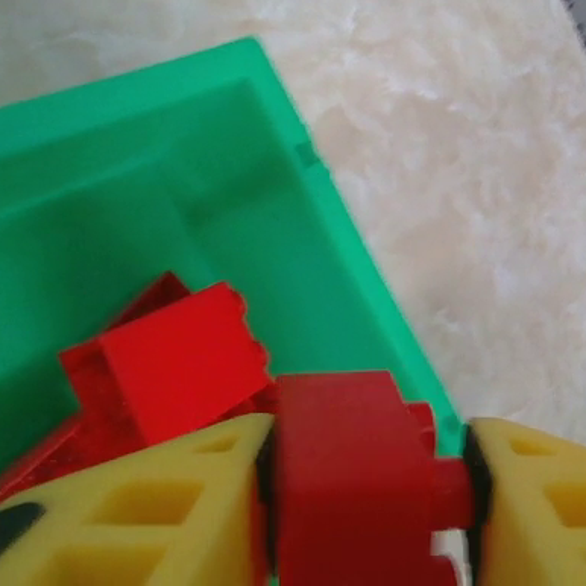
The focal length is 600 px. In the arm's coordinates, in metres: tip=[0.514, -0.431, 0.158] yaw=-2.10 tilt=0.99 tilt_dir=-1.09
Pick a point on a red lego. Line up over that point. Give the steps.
Red lego: pixel (349, 457)
Where the gripper would land: (373, 444)
Error right in the image ≈ -0.014 m
Error up in the image ≈ -0.001 m
Image right, in the arm's axes = (cos(yaw), sin(yaw)) = (cos(-2.10), sin(-2.10)) = (-0.505, -0.863)
Image up, in the arm's axes = (-sin(yaw), cos(yaw)) = (0.863, -0.505)
Move = error right · image right + error up · image up = -0.014 · (-0.505, -0.863) + (-0.001) · (0.863, -0.505) = (0.006, 0.013) m
Goal = tip + move = (0.514, -0.431) + (0.006, 0.013) = (0.520, -0.418) m
Distance to move = √(0.006² + 0.013²) = 0.014 m
Lined up before the move (within 0.02 m)? 0.014 < 0.02, so yes
